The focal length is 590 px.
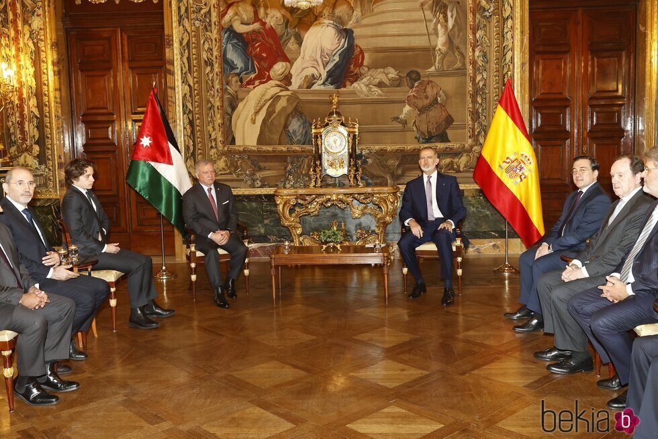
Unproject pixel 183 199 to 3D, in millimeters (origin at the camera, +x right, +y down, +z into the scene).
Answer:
(-1577, -215, 6398)

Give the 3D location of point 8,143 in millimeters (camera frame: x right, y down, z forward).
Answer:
(-4366, -1038, 8031)

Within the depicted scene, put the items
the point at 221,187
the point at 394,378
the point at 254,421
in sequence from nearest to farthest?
the point at 254,421 → the point at 394,378 → the point at 221,187

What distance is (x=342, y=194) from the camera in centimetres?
771

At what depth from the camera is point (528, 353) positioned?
166 inches

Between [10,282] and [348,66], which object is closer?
[10,282]

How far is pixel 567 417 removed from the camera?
3133 mm

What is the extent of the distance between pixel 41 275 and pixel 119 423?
1531 mm

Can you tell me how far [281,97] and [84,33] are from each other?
9.58ft

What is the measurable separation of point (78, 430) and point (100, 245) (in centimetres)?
226

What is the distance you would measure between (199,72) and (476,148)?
3976 millimetres

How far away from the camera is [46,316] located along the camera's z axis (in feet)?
12.2

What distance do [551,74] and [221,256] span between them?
208 inches

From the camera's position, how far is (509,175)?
6570mm

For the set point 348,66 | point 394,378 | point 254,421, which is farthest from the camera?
point 348,66

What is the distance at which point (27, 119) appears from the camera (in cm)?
798

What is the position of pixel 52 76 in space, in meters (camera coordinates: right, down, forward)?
(-3.73, -1.93, 7.95)

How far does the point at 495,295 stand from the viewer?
5969mm

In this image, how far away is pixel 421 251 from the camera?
20.1 feet

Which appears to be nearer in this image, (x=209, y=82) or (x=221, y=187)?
(x=221, y=187)

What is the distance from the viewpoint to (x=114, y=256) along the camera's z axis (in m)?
5.17

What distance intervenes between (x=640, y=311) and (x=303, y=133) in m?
5.64
